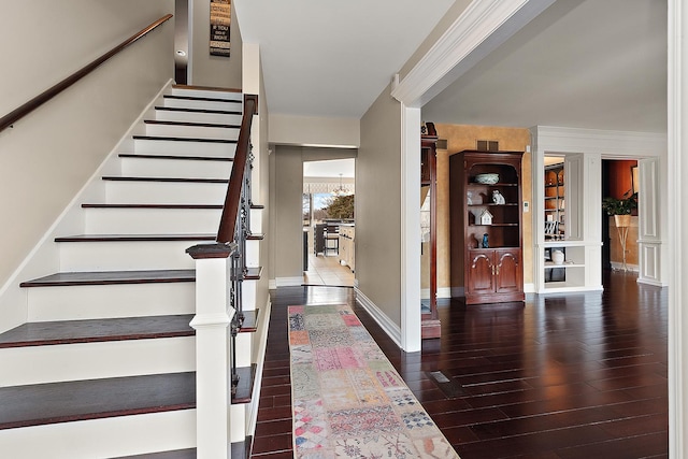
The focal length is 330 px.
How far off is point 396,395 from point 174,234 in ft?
5.83

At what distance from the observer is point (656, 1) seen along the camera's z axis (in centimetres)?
215

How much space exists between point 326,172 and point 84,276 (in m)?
9.89

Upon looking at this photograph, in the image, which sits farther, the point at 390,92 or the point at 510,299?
the point at 510,299

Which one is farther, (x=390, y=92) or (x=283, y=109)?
(x=283, y=109)

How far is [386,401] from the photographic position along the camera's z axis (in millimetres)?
2092

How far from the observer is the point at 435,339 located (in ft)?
10.7

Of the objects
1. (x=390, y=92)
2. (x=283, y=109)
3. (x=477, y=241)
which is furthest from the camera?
(x=477, y=241)

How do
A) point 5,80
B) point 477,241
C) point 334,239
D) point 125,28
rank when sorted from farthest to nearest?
point 334,239, point 477,241, point 125,28, point 5,80

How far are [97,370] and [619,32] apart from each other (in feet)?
13.0

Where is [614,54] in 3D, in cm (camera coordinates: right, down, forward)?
(232, -150, 284)

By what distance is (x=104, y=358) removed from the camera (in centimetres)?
144

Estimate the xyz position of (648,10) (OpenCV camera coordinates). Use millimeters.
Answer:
(2066, -1486, 2244)

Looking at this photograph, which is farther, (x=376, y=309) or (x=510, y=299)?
(x=510, y=299)

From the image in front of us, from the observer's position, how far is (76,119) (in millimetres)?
1957

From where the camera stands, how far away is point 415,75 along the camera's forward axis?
256 centimetres

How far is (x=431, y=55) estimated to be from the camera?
2.29m

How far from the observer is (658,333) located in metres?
3.28

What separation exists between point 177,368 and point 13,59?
1566mm

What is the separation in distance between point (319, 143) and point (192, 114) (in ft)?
5.44

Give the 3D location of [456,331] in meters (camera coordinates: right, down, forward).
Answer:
(1.17, 1.07, 3.46)

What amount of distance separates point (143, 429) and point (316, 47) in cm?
274

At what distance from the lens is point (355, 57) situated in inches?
113
